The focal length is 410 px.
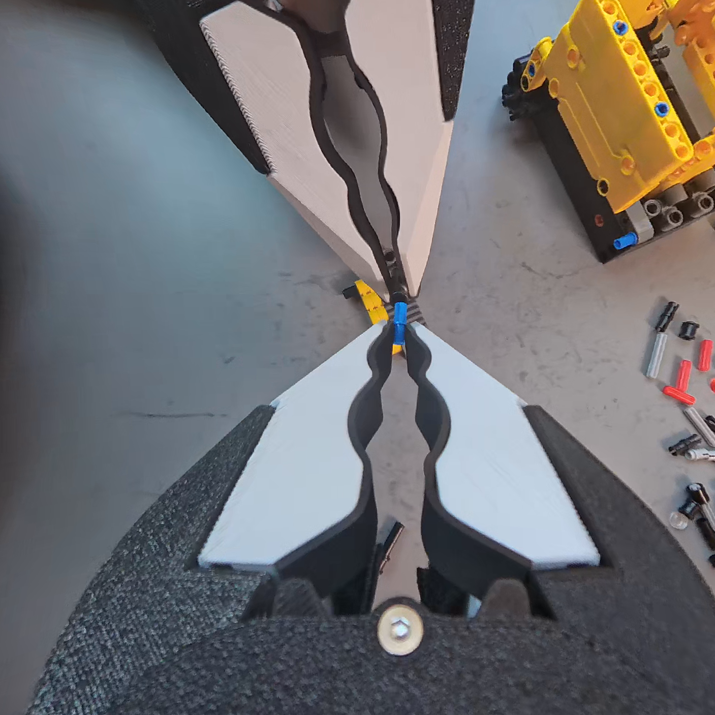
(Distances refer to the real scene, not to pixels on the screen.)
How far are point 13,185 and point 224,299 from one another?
4.40 inches

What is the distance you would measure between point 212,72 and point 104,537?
0.196m

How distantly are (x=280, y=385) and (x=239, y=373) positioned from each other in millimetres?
20

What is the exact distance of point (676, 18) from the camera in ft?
0.555

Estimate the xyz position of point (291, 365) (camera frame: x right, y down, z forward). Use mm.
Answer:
(-31, 5, 204)

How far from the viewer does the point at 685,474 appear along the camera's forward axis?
0.621 ft

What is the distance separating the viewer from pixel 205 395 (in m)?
0.205

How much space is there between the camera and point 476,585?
0.069 metres

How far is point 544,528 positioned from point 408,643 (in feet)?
0.096

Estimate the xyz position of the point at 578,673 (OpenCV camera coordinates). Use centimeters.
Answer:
(2.6, 3.7, 4.4)

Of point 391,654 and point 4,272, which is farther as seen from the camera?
point 4,272

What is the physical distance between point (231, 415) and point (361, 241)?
0.107m

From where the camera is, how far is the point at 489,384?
0.099 meters

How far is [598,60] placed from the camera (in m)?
0.144

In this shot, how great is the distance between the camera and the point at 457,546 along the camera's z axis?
0.068 meters

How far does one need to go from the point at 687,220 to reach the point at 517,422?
16.8cm

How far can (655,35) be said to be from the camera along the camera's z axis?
7.14 inches

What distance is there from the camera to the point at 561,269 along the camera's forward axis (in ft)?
0.660

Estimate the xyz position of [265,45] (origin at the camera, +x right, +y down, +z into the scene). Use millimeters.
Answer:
(-25, -88, 121)
